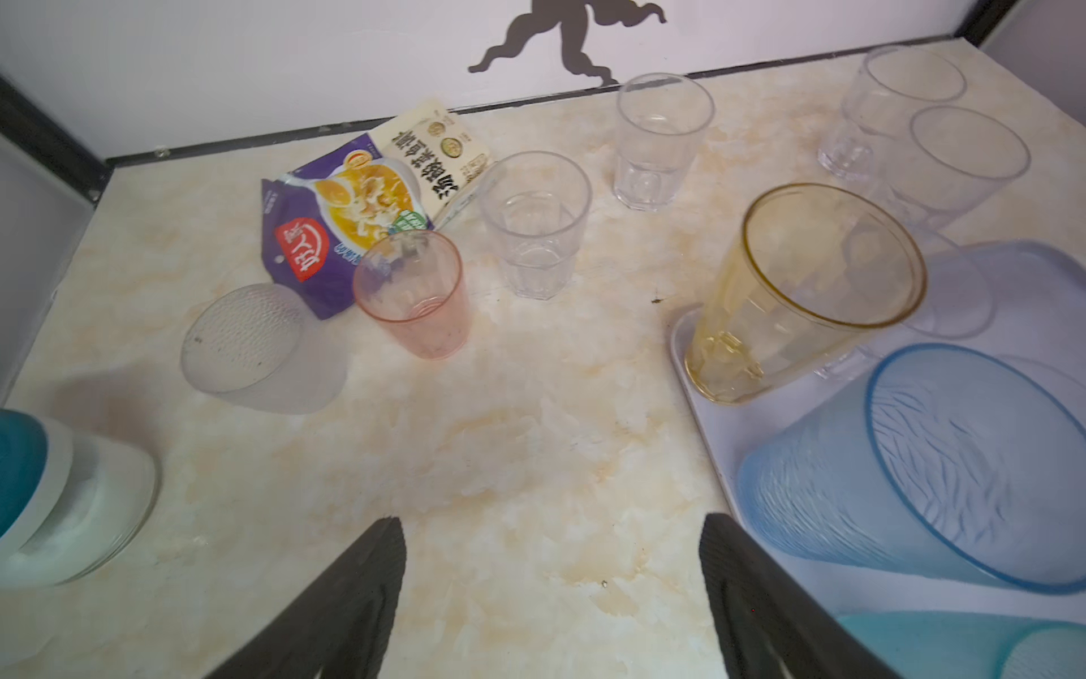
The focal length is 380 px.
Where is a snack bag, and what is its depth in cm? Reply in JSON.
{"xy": [390, 182], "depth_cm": 38.0}
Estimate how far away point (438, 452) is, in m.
0.279
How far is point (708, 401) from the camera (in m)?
0.293
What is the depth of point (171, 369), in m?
0.311
